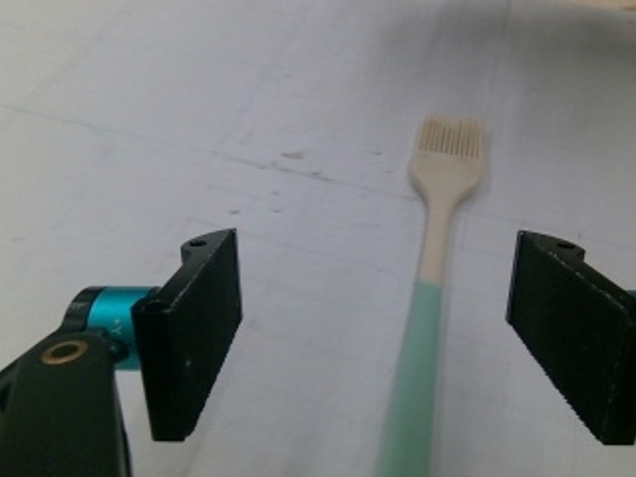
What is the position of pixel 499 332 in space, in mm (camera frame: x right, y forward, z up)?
(69, 161, -36)

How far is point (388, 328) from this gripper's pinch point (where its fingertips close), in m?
0.060

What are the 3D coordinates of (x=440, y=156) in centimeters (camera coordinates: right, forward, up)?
(6.0, 20.9, 4.0)

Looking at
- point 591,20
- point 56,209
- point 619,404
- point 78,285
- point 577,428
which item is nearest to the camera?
point 619,404

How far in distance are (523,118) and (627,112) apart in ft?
0.184

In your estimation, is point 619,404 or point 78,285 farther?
point 78,285

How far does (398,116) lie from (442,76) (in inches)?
1.69

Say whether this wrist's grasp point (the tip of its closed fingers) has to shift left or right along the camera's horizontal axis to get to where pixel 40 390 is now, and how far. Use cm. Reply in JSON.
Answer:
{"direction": "left", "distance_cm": 5.1}

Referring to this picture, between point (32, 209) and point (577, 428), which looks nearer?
point (577, 428)

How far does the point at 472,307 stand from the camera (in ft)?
0.548

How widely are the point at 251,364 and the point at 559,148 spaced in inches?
7.05

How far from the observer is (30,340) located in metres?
0.171

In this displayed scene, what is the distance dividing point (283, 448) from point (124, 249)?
10.9cm

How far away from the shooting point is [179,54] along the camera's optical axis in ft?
0.888

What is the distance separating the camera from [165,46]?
0.276 metres

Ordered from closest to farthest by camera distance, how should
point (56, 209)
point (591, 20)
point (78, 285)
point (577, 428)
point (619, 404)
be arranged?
point (619, 404), point (577, 428), point (78, 285), point (56, 209), point (591, 20)

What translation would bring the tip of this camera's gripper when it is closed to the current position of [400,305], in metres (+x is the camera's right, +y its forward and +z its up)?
(0.019, 0.057, -0.019)

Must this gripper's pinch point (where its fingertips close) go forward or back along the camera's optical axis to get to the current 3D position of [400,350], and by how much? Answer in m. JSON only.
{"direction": "forward", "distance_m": 0.046}

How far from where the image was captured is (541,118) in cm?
22.3

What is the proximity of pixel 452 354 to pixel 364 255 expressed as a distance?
0.053m

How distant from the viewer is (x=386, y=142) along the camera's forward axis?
0.219 meters

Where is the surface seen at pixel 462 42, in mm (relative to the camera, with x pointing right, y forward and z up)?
(89, 262, 121)

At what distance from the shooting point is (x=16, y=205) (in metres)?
0.210

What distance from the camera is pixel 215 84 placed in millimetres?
252

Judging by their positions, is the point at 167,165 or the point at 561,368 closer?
the point at 561,368

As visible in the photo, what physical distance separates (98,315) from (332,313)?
4.06 inches

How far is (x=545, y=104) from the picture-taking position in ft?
0.749
